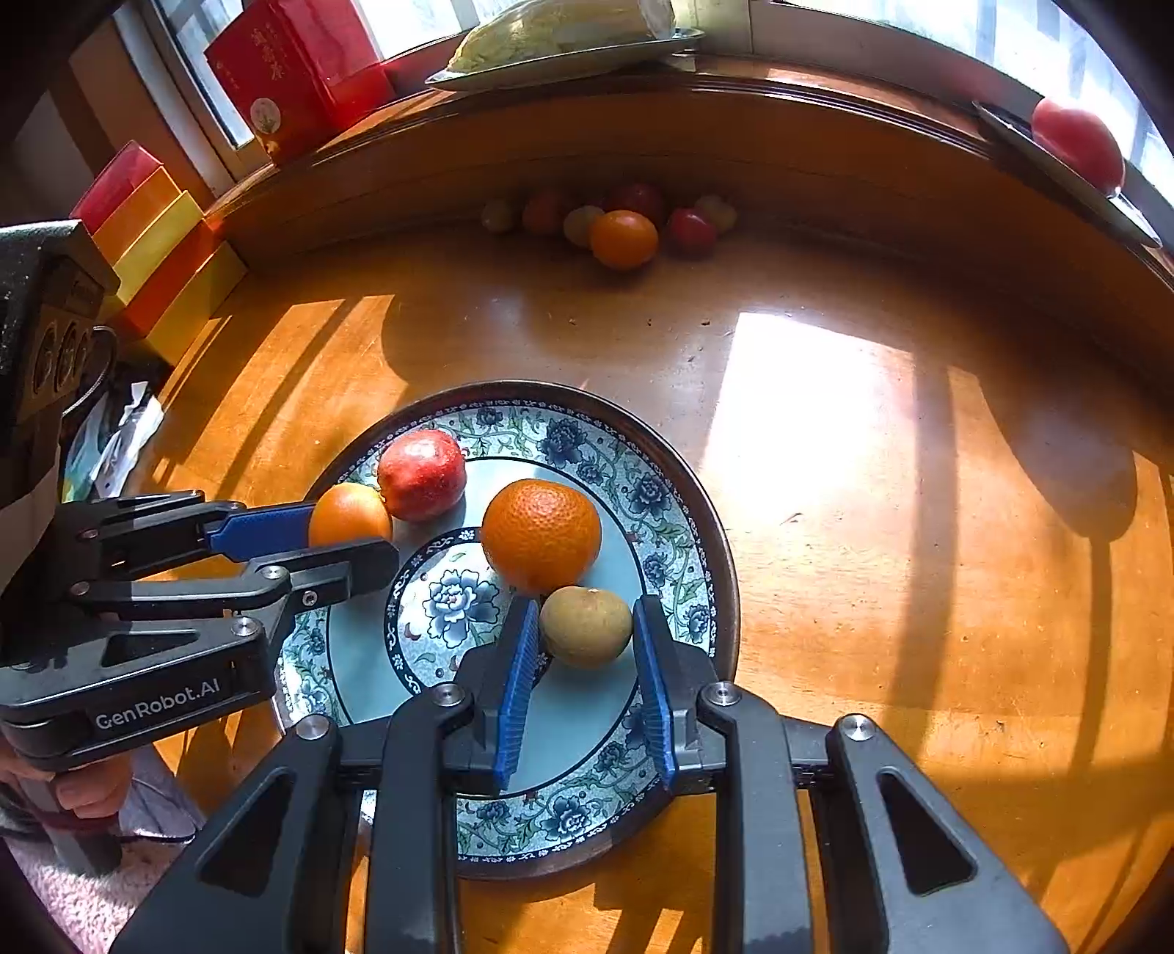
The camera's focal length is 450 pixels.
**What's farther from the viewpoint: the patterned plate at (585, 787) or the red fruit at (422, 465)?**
The red fruit.

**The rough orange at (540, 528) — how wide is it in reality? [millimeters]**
35 mm.

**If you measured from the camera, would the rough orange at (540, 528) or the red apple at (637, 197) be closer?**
The rough orange.

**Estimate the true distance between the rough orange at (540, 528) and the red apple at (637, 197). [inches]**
7.9 in.

